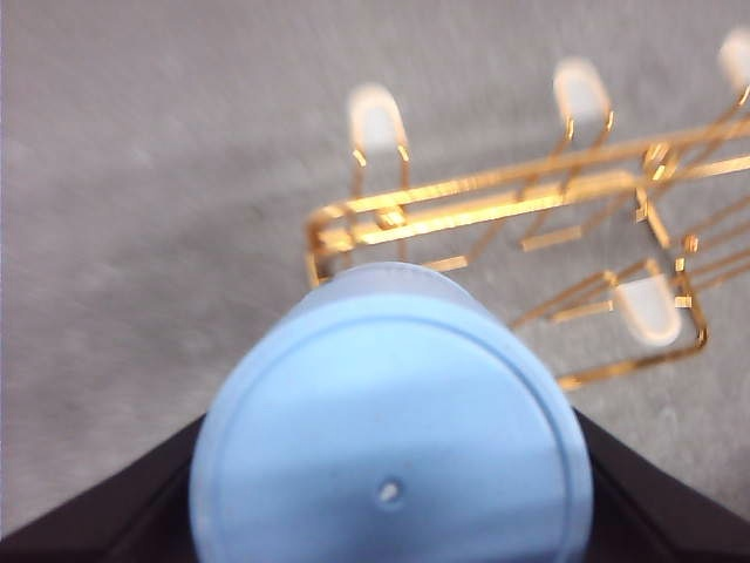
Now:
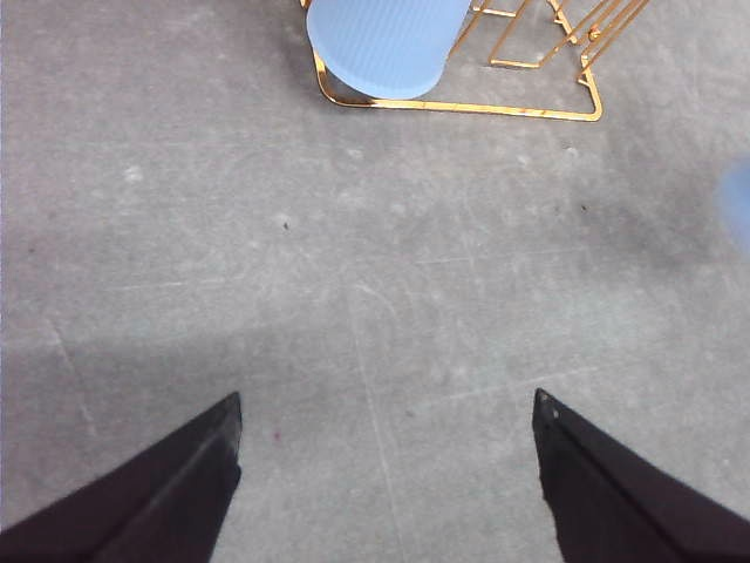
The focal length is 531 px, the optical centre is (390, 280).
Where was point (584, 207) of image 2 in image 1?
hidden
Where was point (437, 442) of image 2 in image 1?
out of view
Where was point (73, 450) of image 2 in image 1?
out of view
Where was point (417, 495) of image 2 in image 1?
out of view
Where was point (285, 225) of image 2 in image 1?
out of view
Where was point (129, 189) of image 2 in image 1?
out of view
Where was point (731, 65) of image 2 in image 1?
out of view
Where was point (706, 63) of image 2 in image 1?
out of view
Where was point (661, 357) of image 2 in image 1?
out of view
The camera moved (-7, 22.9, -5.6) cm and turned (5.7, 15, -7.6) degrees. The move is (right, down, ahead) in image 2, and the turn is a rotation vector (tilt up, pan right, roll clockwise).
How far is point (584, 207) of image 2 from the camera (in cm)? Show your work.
In image 1: hidden, so can't triangulate
Depth by eye ≈ 38.7 cm
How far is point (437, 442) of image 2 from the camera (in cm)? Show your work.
In image 1: out of view, so can't triangulate
Depth by eye ≈ 28.1 cm
